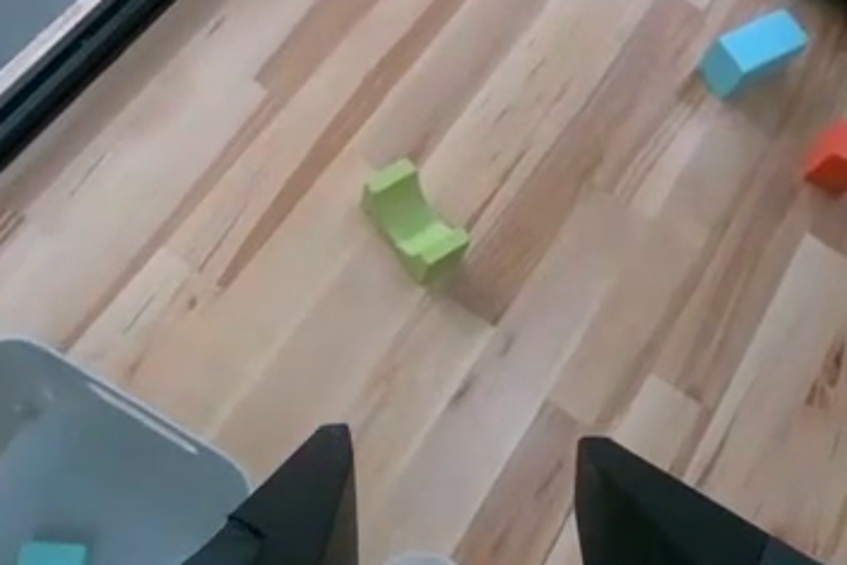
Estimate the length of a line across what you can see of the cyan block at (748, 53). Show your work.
Actual span ≈ 6.8 cm
Opposite edges: (705, 76), (800, 28)
Span in the image = sqrt((800 - 705)^2 + (76 - 28)^2) = 106 px
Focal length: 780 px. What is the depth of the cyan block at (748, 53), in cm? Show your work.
Depth = focal length * actual span / span in the image = 780 * 6.8 / 106 = 50.0 cm
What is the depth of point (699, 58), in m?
0.530
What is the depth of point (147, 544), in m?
0.379
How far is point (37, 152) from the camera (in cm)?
43.3
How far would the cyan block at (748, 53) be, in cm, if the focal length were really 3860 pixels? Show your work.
Depth = focal length * actual span / span in the image = 3860 * 6.8 / 106 = 247.6 cm
